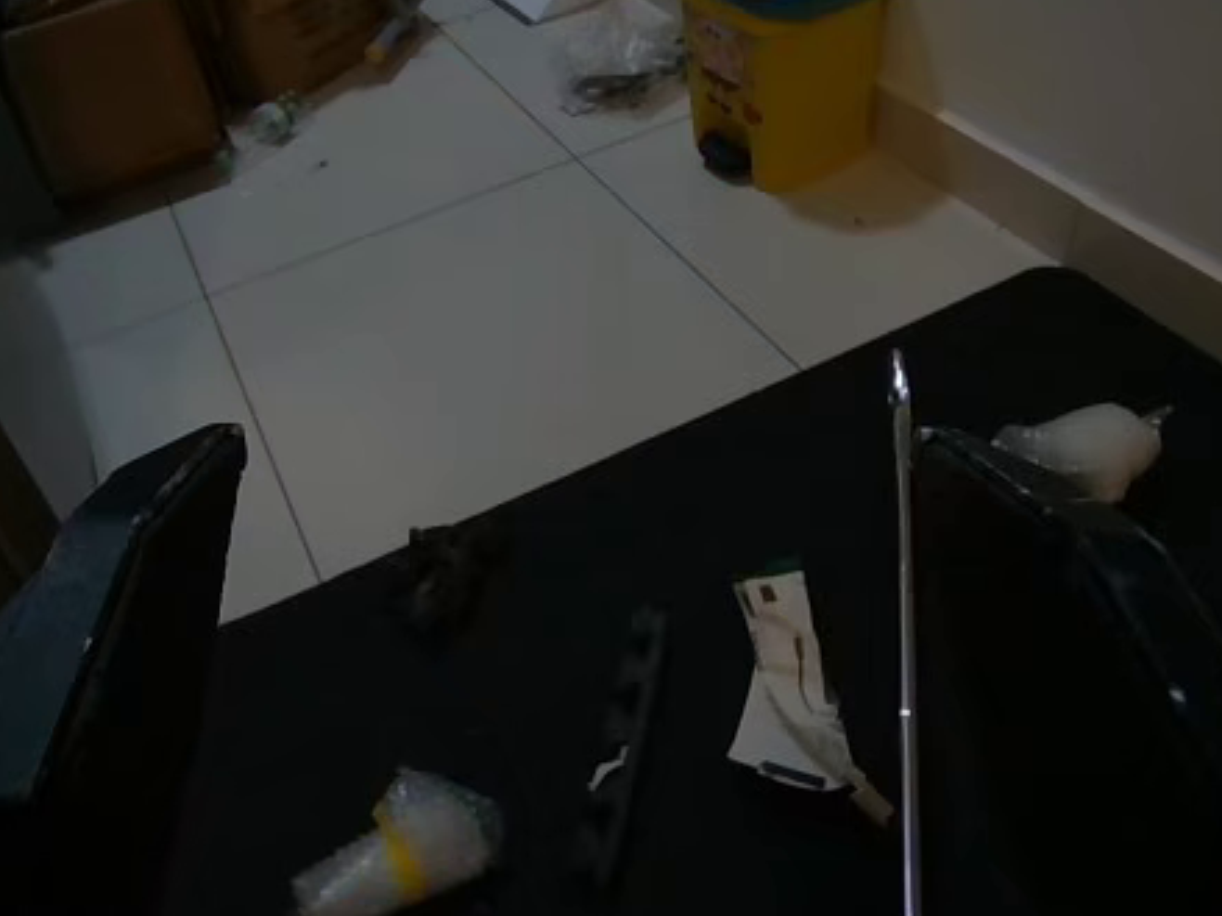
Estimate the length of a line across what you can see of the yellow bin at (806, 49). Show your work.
Actual size: about 22.3 cm
Edge pixels: (689, 63), (877, 42)
Apparent size = sqrt((877 - 689)^2 + (63 - 42)^2) = 189 px
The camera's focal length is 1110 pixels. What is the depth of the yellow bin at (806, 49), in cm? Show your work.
Distance = focal length * actual size / apparent size = 1110 * 22.3 / 189 = 131.0 cm
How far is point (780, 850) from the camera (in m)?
0.778
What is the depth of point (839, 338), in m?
1.169
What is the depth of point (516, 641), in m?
0.938
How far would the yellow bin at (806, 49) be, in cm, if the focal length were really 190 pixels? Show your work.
Distance = focal length * actual size / apparent size = 190 * 22.3 / 189 = 22.4 cm
